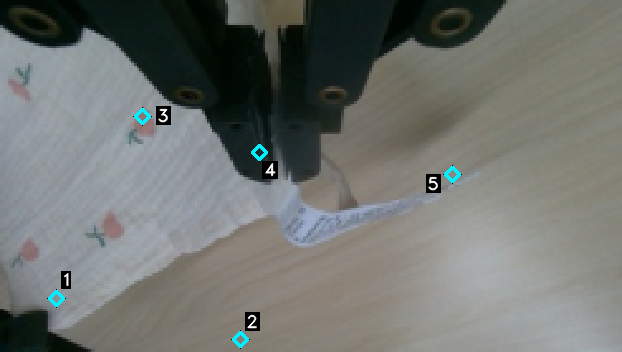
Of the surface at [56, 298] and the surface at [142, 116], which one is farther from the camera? the surface at [56, 298]
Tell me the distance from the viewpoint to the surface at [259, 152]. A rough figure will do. approximately 9 centimetres
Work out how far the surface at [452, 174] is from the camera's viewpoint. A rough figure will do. approximately 19 centimetres
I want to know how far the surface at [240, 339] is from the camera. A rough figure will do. approximately 38 centimetres
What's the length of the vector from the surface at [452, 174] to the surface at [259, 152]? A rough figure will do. approximately 14 centimetres
